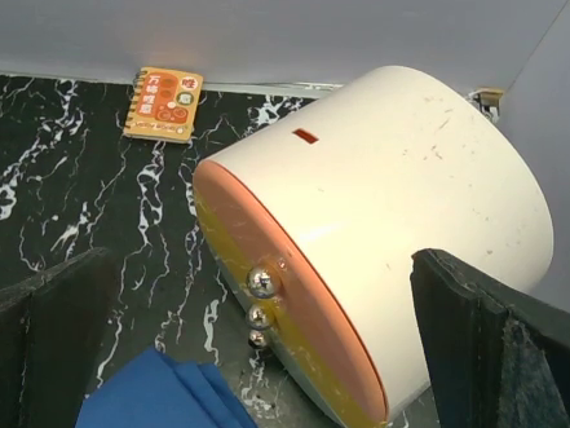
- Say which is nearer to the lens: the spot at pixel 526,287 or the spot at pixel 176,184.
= spot at pixel 526,287
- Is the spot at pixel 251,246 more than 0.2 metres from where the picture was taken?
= Yes
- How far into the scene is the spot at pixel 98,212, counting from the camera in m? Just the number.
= 0.568
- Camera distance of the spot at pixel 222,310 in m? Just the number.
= 0.526
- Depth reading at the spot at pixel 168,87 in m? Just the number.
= 0.637
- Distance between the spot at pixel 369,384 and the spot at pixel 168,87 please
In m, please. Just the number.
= 0.472
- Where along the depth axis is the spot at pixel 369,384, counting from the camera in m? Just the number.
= 0.292
